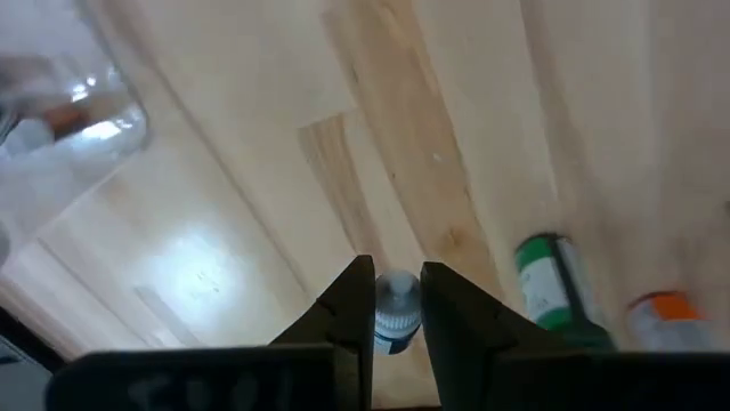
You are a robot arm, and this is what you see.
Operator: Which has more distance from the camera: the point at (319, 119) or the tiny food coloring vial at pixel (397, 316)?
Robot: point at (319, 119)
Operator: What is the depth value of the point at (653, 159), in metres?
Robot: 0.186
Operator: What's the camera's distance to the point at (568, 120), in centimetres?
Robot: 18.3
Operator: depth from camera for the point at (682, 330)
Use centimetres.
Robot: 20.6
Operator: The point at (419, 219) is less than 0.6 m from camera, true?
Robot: Yes.
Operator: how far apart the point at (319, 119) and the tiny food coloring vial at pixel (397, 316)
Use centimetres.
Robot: 13.6
